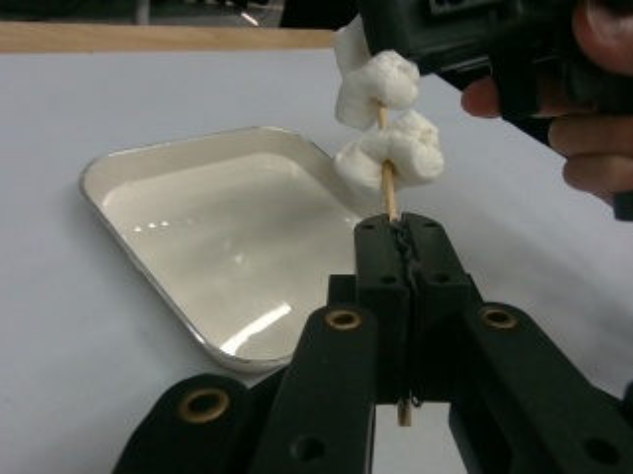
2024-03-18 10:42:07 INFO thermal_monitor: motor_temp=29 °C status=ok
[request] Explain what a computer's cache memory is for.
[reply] Cache memory keeps frequently used data close to the processor so it can be accessed faster.
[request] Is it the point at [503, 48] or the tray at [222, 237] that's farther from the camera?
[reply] The tray at [222, 237]
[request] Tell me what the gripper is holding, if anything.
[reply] The gripper is holding a thin stick with white, puffy pieces on it.
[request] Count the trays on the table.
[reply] One tray.
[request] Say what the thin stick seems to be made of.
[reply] The stick seems to be made of wood.
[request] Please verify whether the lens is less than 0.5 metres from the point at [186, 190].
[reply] Yes
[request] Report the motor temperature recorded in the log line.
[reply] The recorded motor temperature is 29 °C.
